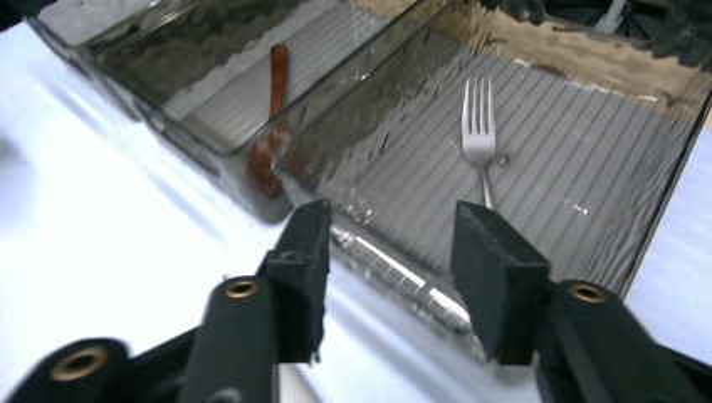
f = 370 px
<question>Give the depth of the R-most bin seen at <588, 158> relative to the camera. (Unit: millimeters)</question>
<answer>Estimated at 252 millimeters.</answer>
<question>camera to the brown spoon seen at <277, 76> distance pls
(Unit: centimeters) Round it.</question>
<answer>The brown spoon seen at <277, 76> sits about 33 centimeters away.</answer>
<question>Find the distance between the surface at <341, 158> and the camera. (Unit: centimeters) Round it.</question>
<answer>It's 23 centimeters away.</answer>
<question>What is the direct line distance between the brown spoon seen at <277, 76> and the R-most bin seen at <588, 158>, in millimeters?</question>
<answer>Looks like 257 millimeters.</answer>
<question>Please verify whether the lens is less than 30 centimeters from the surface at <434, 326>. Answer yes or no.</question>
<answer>Yes</answer>
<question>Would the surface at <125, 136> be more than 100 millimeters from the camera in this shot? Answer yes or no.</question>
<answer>Yes</answer>
